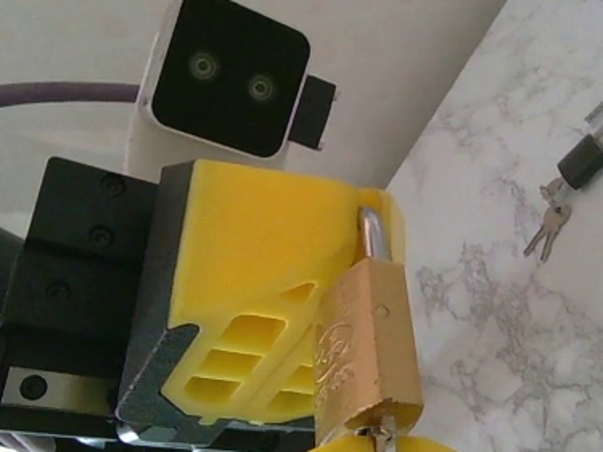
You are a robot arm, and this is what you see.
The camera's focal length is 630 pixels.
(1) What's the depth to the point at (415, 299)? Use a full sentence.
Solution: The z-distance from the camera to the point at (415, 299) is 48.3 cm.
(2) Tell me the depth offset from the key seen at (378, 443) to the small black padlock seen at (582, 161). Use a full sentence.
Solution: Seen from the camera, the small black padlock seen at (582, 161) lies further off than the key seen at (378, 443) by about 28.0 cm.
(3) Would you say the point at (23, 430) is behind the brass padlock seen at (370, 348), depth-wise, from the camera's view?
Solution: Yes
